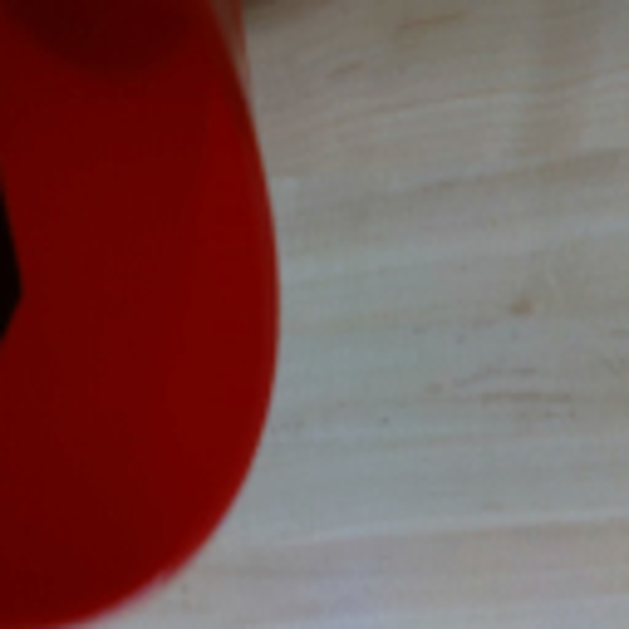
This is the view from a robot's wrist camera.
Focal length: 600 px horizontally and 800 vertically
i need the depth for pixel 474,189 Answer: 15.3cm
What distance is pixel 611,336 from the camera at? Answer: 17.7cm
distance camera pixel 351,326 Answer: 17.2cm
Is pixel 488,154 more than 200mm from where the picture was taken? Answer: no
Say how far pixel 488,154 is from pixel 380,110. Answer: 2.8cm
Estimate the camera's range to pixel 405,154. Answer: 14.8cm
